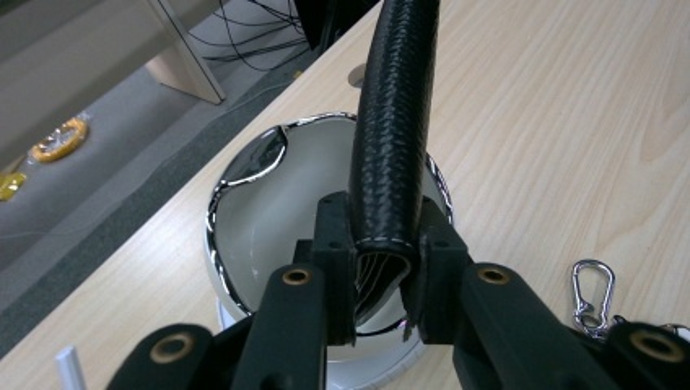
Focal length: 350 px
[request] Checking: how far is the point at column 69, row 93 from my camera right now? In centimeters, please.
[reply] 112.0 centimeters from the camera.
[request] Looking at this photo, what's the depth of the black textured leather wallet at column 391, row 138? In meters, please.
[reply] 0.089 meters from the camera.
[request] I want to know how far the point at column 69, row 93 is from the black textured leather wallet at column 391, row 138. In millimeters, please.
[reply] Roughly 1400 millimeters in a straight line.
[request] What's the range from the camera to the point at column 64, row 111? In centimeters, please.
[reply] Estimated at 112.8 centimeters.
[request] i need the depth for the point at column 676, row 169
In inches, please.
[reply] The point at column 676, row 169 sits about 9.4 inches away.
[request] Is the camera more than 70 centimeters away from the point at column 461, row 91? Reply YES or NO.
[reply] NO
